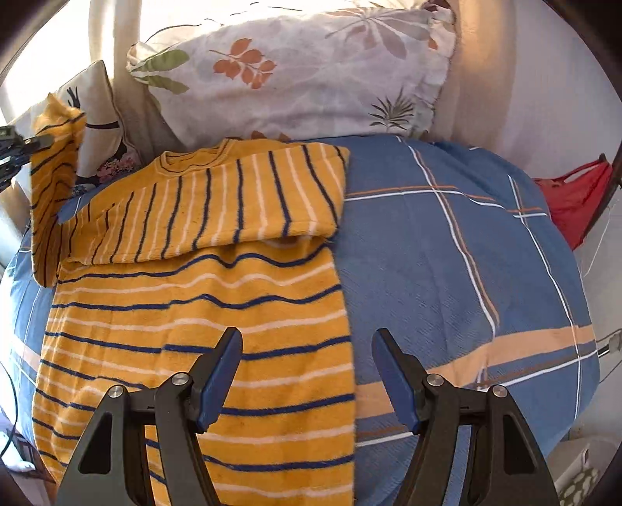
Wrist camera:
- How much distance separates the camera from the bedspread at column 447, row 273? I need it in inches.
- Roughly 7.9in.
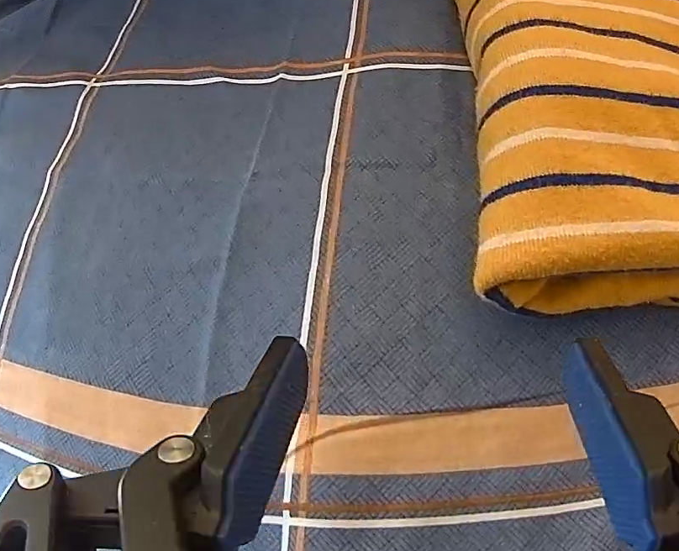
- How much distance separates the camera from point column 296, row 118? I need it in inches.
- Roughly 10.8in.
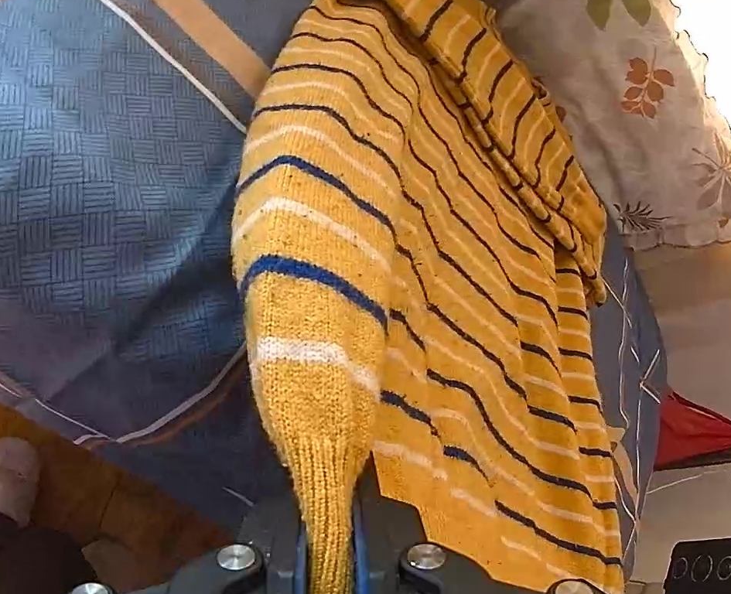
- How much distance separates the camera from the bed at column 38, row 141? I need it in inches.
- Roughly 5.2in.
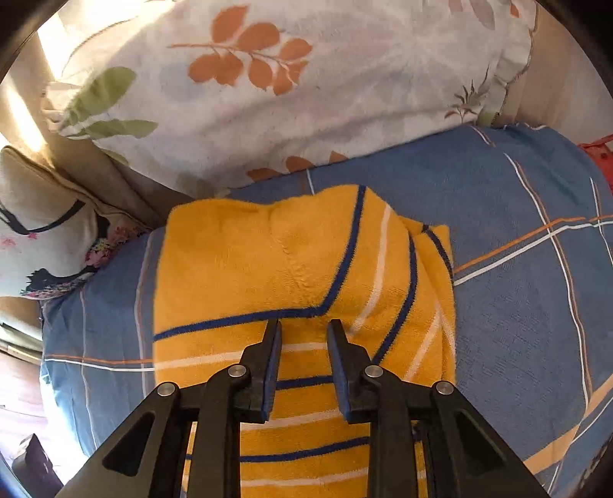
- How much distance separates the camera from the garment at column 268, row 268? I need it in inches.
- Roughly 4.9in.
